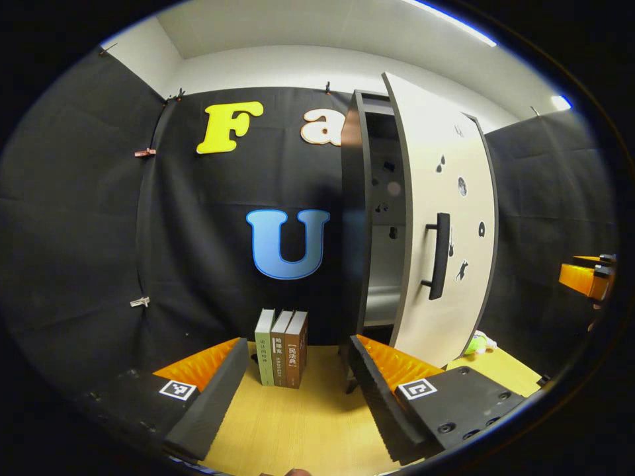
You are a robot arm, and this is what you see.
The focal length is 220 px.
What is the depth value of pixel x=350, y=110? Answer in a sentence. The range from the camera to pixel x=350, y=110 is 0.512 m.
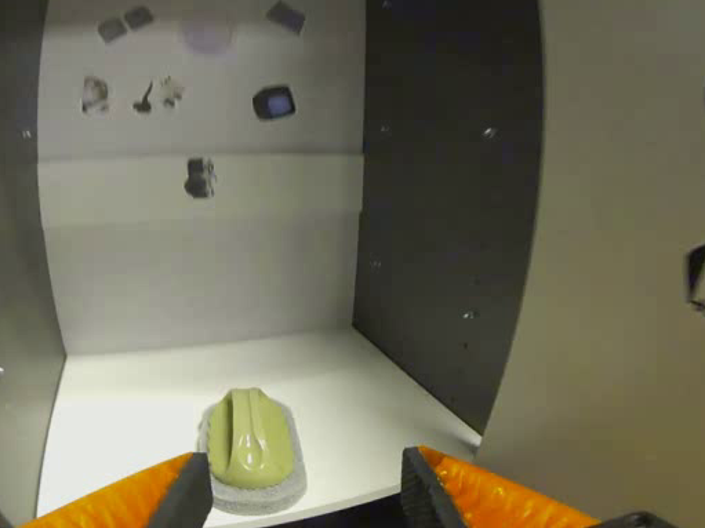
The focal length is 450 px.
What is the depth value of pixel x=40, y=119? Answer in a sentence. The range from the camera to pixel x=40, y=119 is 0.337 m.
